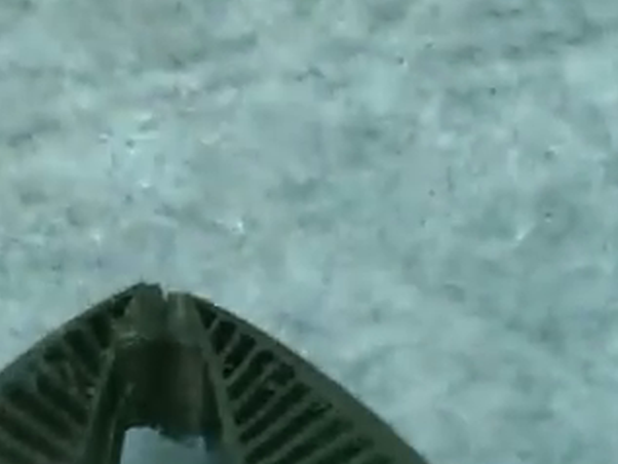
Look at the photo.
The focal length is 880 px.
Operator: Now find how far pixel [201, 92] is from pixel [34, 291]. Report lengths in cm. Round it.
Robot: Approximately 4 cm
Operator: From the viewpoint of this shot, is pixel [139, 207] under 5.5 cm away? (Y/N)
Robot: N
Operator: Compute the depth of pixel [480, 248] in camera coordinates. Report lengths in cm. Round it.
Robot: Approximately 13 cm
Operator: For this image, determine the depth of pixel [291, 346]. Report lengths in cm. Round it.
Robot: Approximately 13 cm
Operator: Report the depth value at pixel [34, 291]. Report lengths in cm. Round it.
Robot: Approximately 13 cm
